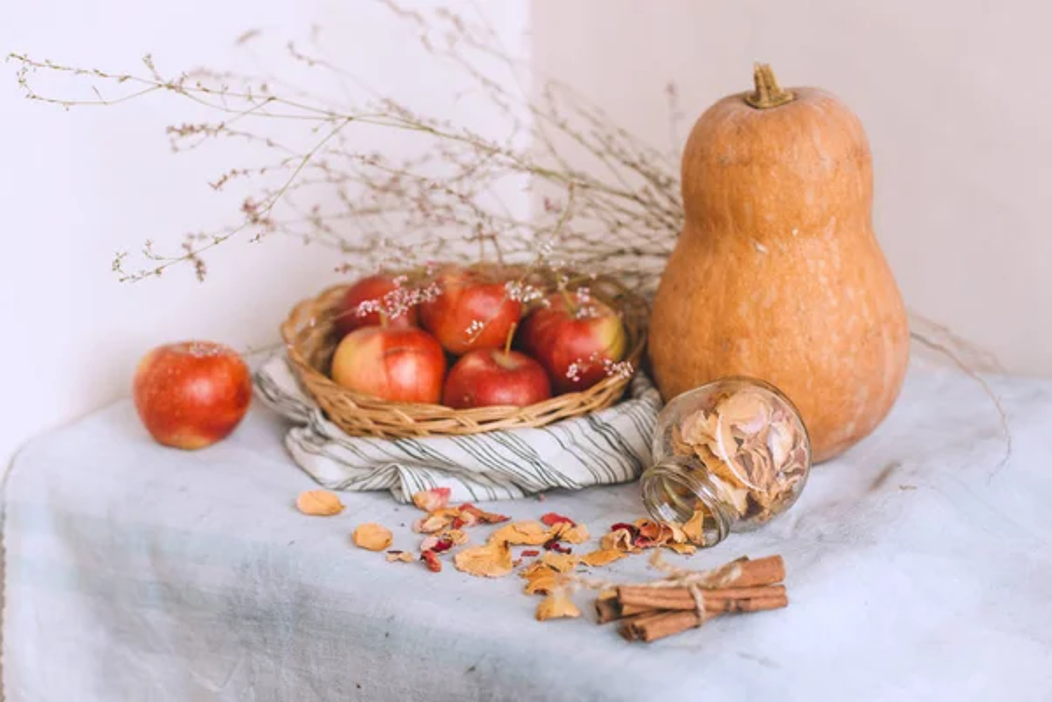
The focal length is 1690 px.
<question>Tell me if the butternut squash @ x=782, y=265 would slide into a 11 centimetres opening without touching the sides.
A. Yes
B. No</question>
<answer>B.</answer>
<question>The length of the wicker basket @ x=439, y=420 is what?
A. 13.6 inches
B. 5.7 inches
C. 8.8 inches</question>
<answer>C.</answer>
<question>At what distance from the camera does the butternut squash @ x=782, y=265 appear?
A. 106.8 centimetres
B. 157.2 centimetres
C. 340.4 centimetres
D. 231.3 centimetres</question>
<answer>A.</answer>
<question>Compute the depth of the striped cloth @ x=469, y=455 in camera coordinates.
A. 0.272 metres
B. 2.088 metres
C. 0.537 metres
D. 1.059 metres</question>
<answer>D.</answer>
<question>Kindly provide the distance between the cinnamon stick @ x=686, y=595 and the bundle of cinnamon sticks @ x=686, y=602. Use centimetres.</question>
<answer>0.5 centimetres</answer>
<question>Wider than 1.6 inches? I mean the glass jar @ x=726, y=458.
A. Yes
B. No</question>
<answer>A.</answer>
